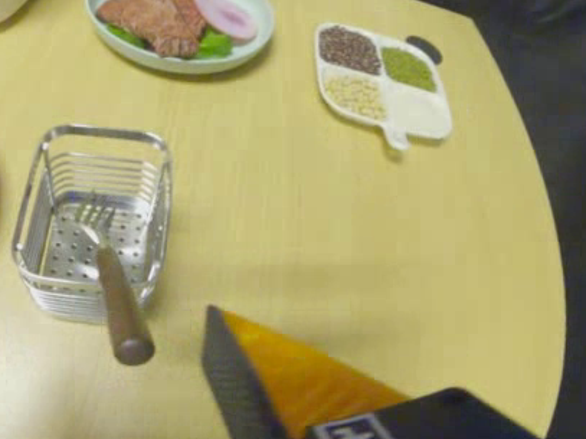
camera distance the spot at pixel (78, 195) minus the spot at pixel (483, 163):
-0.204 m
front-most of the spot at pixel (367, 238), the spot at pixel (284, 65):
the spot at pixel (367, 238)
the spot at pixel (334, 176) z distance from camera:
0.423 m
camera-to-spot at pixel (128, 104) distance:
0.387 m
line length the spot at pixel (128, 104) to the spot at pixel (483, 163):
0.393 m
